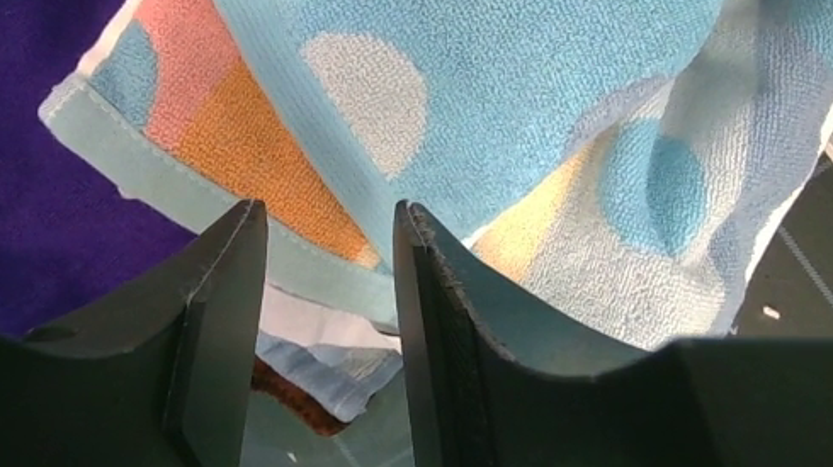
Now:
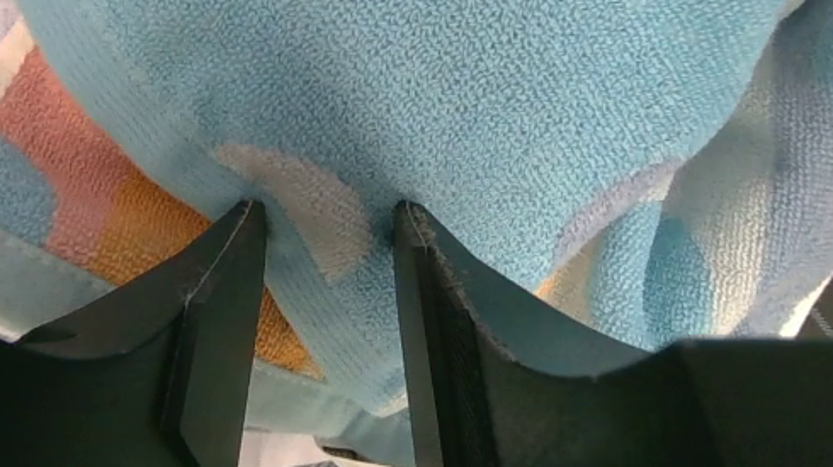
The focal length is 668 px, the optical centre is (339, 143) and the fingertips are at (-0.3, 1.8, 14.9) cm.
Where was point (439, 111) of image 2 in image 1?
[491, 15]
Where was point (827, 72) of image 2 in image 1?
[798, 18]
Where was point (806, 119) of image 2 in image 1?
[781, 52]
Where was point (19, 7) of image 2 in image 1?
out of view
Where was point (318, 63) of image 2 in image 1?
out of view
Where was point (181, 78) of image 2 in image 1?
out of view
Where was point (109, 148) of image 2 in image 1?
[223, 40]
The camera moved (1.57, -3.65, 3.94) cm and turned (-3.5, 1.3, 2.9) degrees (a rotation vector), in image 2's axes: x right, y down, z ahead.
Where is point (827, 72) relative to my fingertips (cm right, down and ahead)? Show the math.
Match in image 1: (798, 18)
Lens distortion: small
With the camera's turn undone = (798, 18) rotated by (3.5, -1.3, -2.9) degrees = (775, -45)
Parallax in y = -45 - 72 = -117 px
Pixels from centre = -45 - 143 = -188 px
Depth = (focal length · move down - pixels from centre · move ahead) / parallax = (668 · (-3.65) - (-188) · 3.94) / (-117) = (-2438.2 - (-740.72)) / (-117) = -1697.48 / (-117) = 14.5 cm
Right of the camera = (x - centre x) · depth / focal length = (827 - 339) · 14.5 / 668 = 10.6 cm
Down from the camera = (y - centre y) · depth / focal length = (72 - 143) · 14.5 / 668 = -1.5 cm
From the fingertips = (right, down, depth) - fingertips = (10.6, -1.5, 14.5) - (-0.3, 1.8, 14.9) = (10.9, -3.3, -0.4) cm
Between the fingers? no
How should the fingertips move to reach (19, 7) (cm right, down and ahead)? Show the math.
Match in image 1: out of view, so can't triangulate
Depth ≈ 13.2 cm
Right of the camera = (x - centre x) · depth / focal length = (19 - 339) · 13.2 / 668 = -6.3 cm
Down from the camera = (y - centre y) · depth / focal length = (7 - 143) · 13.2 / 668 = -2.7 cm
From the fingertips = (right, down, depth) - fingertips = (-6.3, -2.7, 13.2) - (-0.3, 1.8, 14.9) = (-6.0, -4.5, -1.7) cm
Between the fingers? no
